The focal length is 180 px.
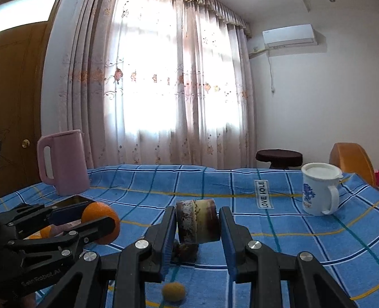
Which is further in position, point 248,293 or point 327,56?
point 327,56

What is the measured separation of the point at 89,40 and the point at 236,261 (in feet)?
4.79

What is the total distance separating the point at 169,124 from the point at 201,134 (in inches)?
15.31

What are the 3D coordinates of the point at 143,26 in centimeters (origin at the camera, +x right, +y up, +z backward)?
(-41.7, 114.1, -120.0)

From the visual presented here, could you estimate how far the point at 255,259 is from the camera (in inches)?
2.47

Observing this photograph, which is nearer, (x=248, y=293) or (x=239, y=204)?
(x=248, y=293)

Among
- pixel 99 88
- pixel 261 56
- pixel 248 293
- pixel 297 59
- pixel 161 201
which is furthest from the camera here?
pixel 261 56

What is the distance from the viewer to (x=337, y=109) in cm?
159.4

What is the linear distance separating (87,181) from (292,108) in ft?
8.15

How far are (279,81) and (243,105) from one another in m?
0.70

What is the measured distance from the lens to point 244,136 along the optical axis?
2.27 meters

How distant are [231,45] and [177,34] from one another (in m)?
0.99

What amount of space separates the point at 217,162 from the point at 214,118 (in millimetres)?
487

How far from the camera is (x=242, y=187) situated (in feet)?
1.38

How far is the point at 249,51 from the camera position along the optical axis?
7.617ft

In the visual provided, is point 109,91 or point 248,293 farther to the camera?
point 109,91

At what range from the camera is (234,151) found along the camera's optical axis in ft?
7.16

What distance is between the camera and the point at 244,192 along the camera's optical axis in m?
0.41

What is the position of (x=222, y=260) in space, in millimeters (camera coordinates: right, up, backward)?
(46, -150, -209)

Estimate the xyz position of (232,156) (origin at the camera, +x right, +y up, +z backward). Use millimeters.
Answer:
(547, -35, -2175)

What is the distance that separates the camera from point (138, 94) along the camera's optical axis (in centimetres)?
128.2

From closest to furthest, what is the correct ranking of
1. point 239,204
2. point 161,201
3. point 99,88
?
point 239,204 < point 161,201 < point 99,88

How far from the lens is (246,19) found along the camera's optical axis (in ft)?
7.05
